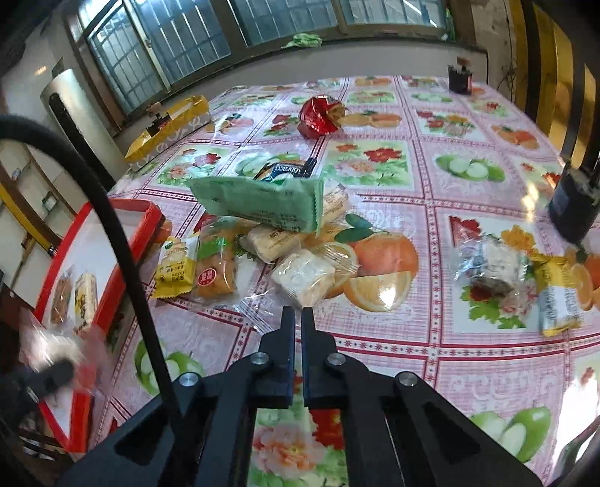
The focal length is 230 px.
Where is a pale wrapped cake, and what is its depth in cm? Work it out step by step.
Position in the image: (304, 277)
Edge pixels: (286, 257), (324, 296)
Apparent size = √((324 − 286)² + (296 − 257)²) = 54 px
True size ≈ 3.7 cm
Distance from the camera = focal length × true size ÷ apparent size = 230 × 3.7 ÷ 54 = 15.8 cm
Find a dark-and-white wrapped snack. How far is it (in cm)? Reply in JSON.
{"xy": [491, 266], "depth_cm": 10.6}
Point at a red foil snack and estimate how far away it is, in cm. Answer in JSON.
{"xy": [319, 116], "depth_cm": 25.3}
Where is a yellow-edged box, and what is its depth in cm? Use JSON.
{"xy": [169, 127], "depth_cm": 31.5}
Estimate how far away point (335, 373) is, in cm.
7.4
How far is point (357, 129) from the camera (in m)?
0.271
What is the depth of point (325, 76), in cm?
93.3
